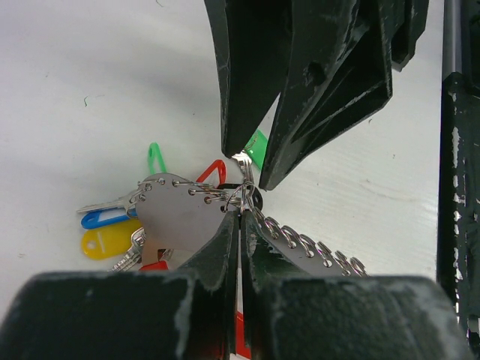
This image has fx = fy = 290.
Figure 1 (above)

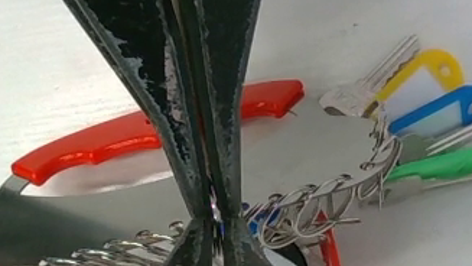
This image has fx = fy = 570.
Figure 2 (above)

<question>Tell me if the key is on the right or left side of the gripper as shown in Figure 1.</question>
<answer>left</answer>
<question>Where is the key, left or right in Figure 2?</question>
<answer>right</answer>
